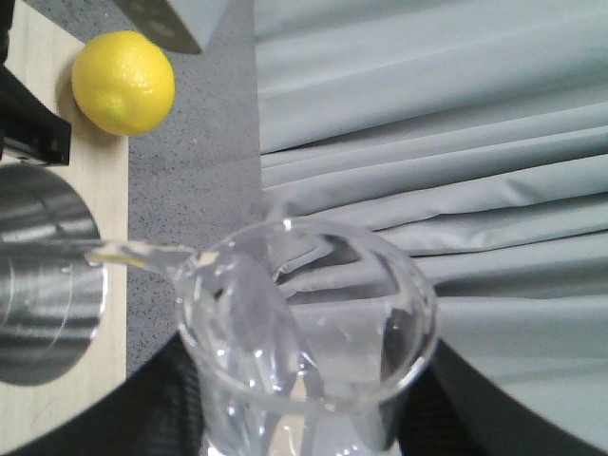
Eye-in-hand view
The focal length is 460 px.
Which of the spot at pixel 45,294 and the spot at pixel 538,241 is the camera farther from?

The spot at pixel 538,241.

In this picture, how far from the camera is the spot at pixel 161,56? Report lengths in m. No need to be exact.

0.33 metres.

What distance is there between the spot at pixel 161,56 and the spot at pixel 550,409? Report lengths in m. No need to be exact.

0.59 metres.

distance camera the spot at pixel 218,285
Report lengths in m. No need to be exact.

0.10 metres.

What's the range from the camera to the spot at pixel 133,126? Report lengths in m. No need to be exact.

0.32 metres.

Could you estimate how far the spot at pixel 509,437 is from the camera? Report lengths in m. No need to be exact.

0.07 metres.

